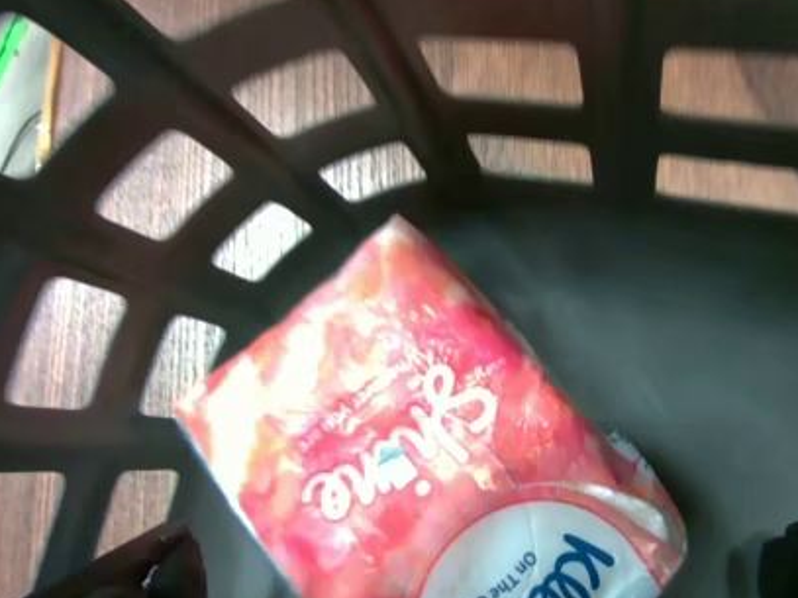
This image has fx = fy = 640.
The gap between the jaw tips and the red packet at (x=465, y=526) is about 0.2 inches.
